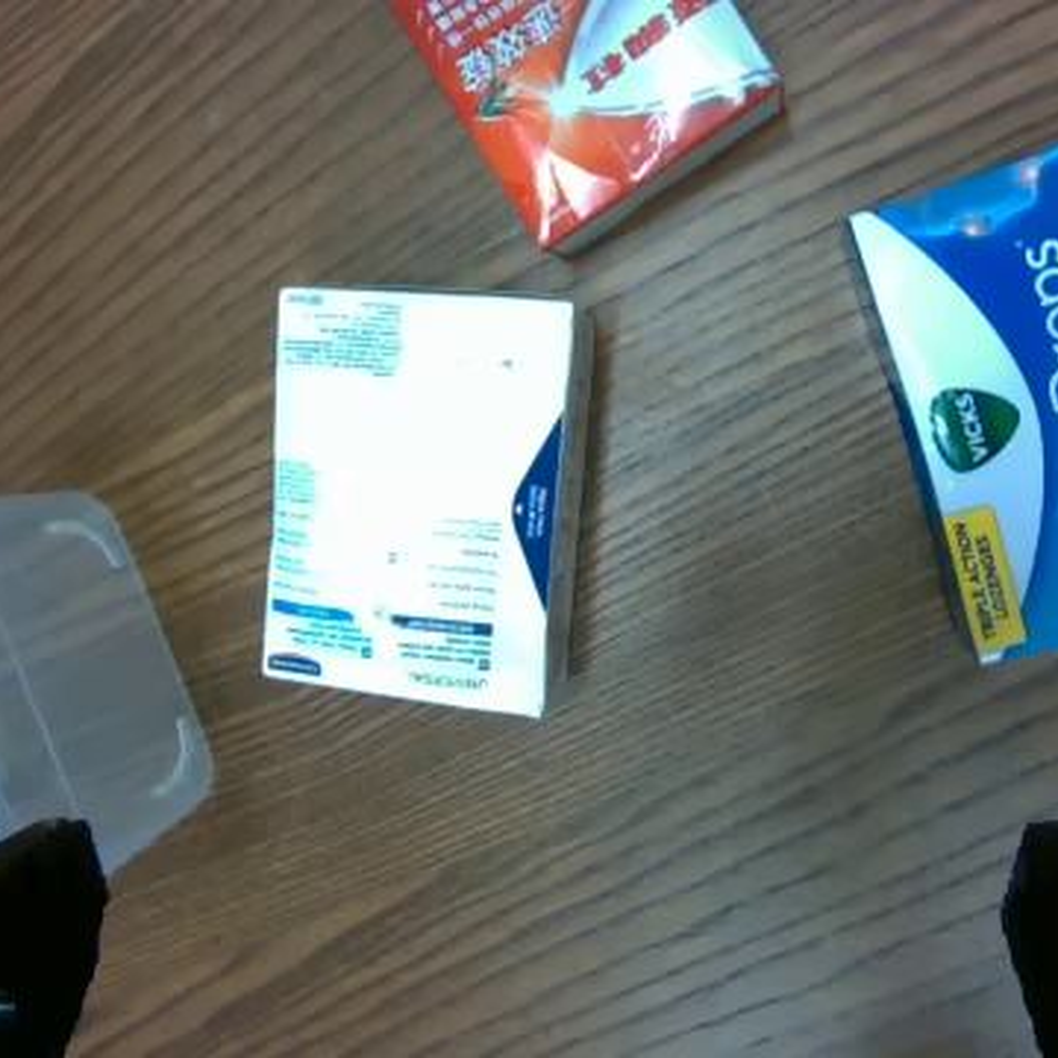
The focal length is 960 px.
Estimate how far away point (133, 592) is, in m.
0.312
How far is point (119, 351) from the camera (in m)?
0.310
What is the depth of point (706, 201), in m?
0.258
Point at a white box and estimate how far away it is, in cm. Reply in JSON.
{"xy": [424, 495], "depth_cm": 25.0}
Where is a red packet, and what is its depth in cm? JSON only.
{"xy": [595, 89], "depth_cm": 23.3}
